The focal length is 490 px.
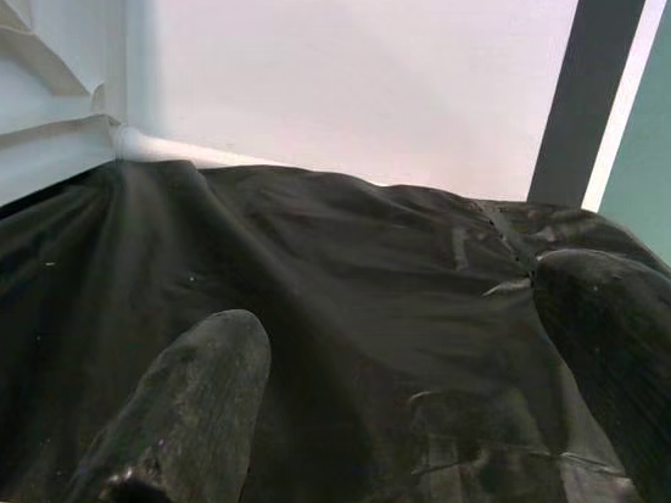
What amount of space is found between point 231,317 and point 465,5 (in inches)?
17.98

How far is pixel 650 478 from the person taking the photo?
0.065 m

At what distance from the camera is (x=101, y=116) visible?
0.434 m

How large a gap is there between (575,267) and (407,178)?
428mm

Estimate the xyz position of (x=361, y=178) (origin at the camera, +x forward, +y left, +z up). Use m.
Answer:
(0.501, -0.026, 0.075)

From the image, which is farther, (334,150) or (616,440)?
(334,150)

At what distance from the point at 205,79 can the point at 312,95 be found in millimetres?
105

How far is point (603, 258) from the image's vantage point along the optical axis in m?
0.086

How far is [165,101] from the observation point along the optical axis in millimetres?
487

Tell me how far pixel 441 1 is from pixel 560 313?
1.458 feet

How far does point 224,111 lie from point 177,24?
89 millimetres

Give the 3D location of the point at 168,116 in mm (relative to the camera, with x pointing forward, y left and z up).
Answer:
(491, 165, 134)

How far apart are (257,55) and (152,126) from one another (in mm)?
126

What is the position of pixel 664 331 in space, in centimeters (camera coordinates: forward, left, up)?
(6.6, -4.5, -1.1)

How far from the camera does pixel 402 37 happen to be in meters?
0.464

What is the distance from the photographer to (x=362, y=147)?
1.629ft

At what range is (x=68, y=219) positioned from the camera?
31.0cm

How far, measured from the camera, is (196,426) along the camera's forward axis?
67 millimetres

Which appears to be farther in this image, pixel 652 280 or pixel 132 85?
pixel 132 85

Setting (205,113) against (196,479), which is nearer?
(196,479)

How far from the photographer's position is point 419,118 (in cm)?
48.9
